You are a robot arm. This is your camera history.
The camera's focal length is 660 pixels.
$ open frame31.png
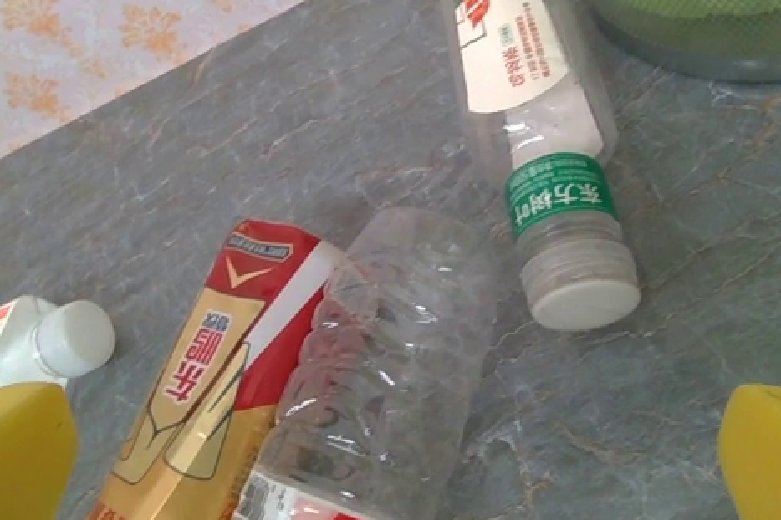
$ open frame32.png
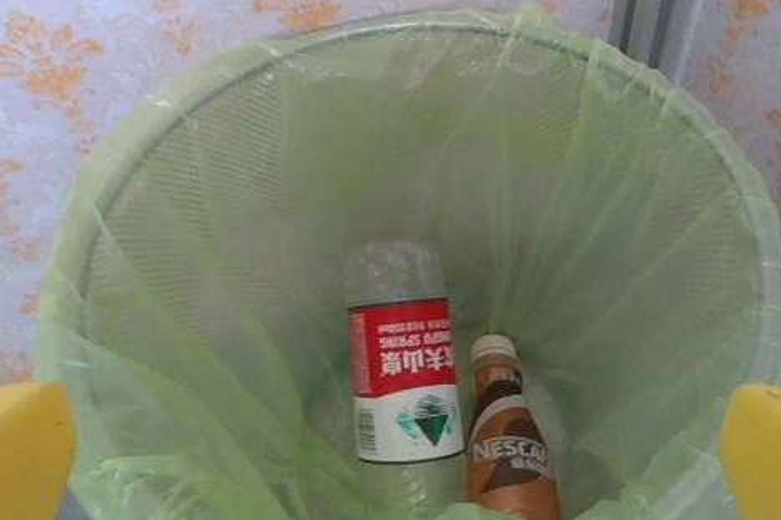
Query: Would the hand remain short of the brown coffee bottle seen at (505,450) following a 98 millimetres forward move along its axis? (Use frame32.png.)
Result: Yes
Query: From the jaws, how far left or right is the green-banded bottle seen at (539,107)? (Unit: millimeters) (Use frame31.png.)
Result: 57 millimetres right
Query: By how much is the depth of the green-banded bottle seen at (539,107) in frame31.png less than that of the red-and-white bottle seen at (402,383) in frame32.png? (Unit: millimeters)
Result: 116 millimetres
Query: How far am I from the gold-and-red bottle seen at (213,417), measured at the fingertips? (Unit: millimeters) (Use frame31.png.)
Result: Roughly 176 millimetres
